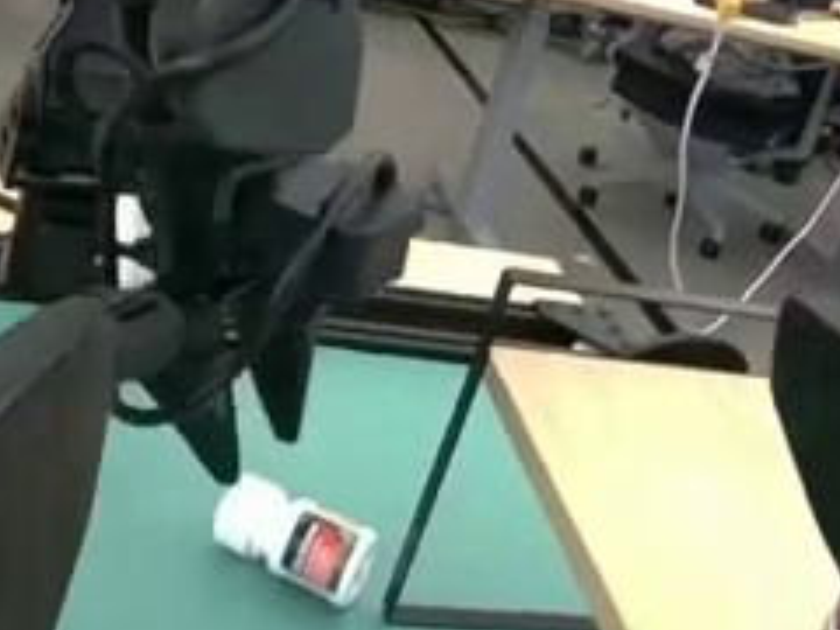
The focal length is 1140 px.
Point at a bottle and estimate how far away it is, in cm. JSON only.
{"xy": [281, 530], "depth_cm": 49.3}
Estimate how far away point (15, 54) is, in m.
3.35
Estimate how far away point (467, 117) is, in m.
3.78
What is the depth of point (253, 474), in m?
0.56
